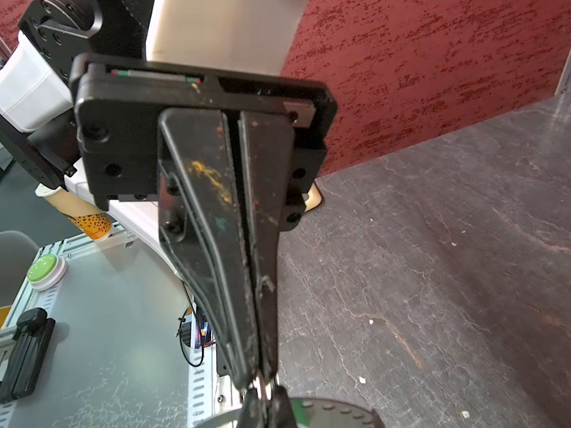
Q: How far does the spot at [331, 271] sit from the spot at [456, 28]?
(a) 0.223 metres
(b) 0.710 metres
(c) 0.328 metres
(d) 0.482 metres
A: (d) 0.482 metres
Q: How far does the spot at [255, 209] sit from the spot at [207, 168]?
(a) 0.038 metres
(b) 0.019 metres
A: (b) 0.019 metres
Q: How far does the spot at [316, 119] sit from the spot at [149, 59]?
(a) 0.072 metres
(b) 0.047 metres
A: (a) 0.072 metres
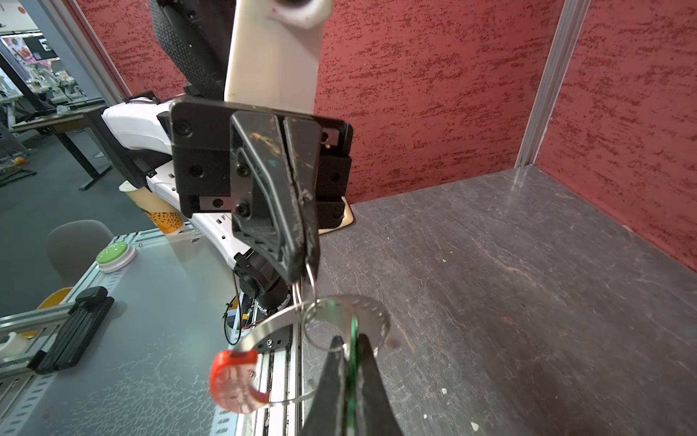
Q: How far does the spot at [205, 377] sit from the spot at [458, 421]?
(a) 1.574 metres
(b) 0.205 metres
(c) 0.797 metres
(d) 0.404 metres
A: (d) 0.404 metres
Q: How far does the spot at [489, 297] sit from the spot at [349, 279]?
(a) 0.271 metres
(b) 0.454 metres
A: (a) 0.271 metres
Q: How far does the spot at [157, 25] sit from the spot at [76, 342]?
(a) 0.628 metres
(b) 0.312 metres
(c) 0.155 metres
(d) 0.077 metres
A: (a) 0.628 metres
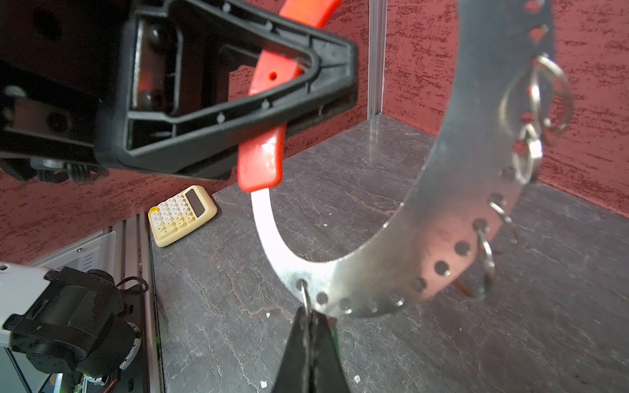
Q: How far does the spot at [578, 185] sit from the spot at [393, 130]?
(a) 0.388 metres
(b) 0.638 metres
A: (a) 0.388 metres
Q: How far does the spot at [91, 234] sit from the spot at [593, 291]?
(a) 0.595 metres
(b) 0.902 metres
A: (b) 0.902 metres
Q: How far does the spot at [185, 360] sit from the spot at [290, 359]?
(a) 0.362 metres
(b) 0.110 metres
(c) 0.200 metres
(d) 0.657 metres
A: (a) 0.362 metres
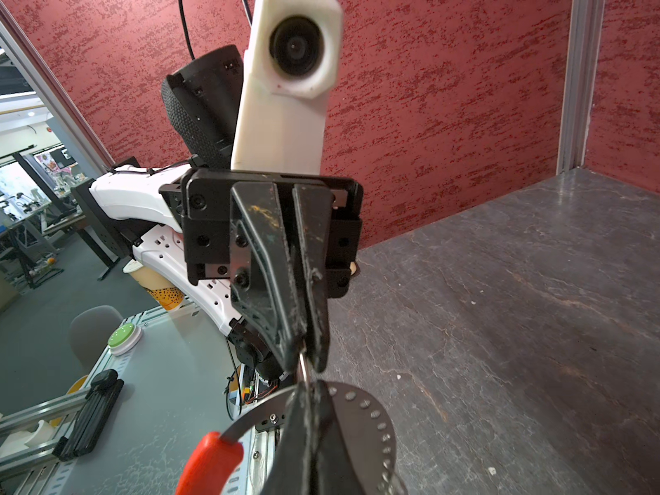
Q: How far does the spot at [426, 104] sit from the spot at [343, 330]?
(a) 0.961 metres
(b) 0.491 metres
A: (b) 0.491 metres
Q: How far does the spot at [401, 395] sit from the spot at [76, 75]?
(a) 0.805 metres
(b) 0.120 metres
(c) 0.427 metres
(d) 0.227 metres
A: (a) 0.805 metres
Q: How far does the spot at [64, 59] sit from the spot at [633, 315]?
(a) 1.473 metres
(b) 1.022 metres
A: (b) 1.022 metres
